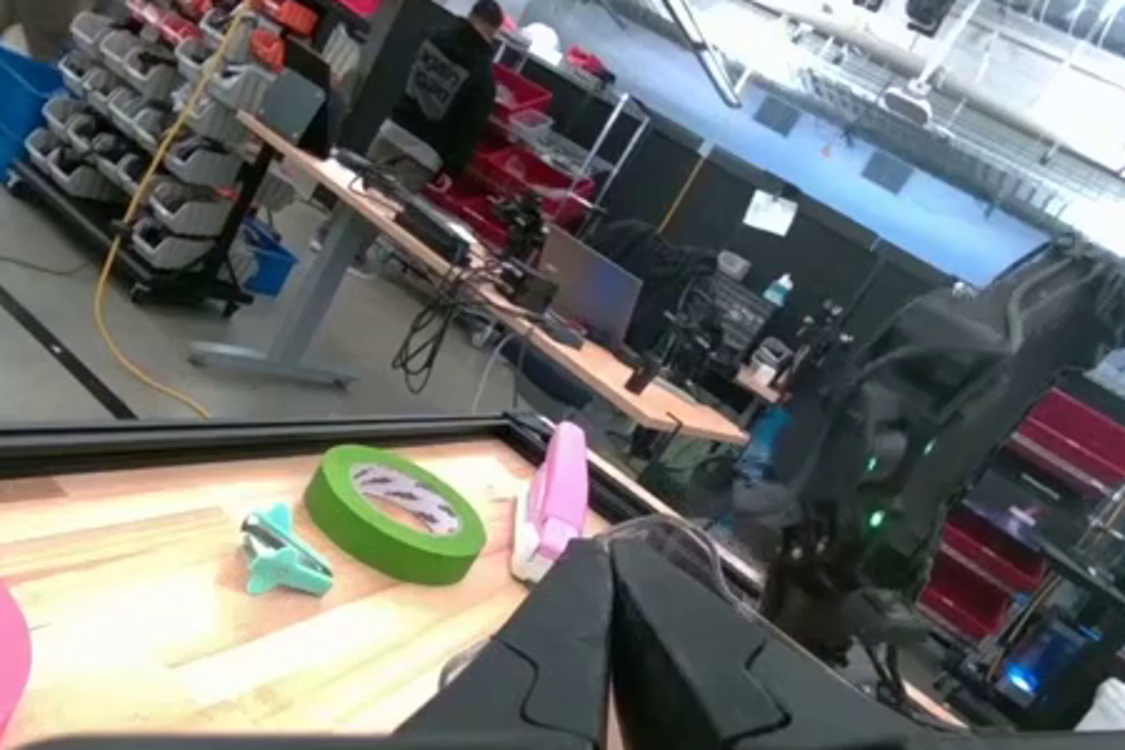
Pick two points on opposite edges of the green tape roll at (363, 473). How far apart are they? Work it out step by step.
Physical span ≈ 11.3 cm
Edge pixels: (316, 476), (477, 557)
Span in pixels = sqrt((477 - 316)^2 + (557 - 476)^2) = 180 px
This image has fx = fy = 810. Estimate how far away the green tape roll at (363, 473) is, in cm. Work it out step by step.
Depth = focal length * physical span / span in pixels = 810 * 11.3 / 180 = 50.9 cm
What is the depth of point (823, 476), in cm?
53.3
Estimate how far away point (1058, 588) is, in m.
3.632
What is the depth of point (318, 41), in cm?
279.8
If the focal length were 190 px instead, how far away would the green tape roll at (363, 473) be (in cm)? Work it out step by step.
Depth = focal length * physical span / span in pixels = 190 * 11.3 / 180 = 11.9 cm
